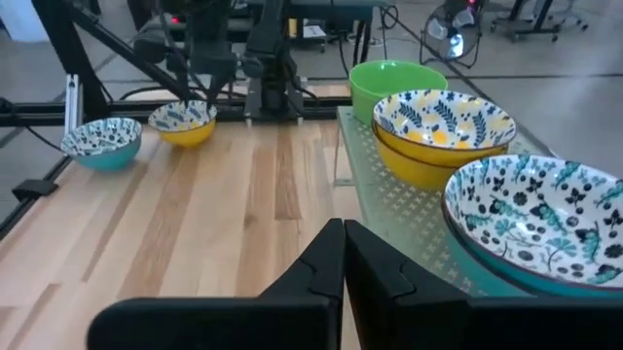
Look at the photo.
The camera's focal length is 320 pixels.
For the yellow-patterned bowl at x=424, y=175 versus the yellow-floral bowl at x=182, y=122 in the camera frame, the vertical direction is down.
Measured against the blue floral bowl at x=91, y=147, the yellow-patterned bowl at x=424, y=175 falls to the right in the image.
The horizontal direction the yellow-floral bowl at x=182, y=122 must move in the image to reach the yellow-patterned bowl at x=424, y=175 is right.
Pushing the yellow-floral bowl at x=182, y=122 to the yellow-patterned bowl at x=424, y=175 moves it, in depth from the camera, closer
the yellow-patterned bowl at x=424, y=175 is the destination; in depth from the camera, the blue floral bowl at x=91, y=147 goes closer
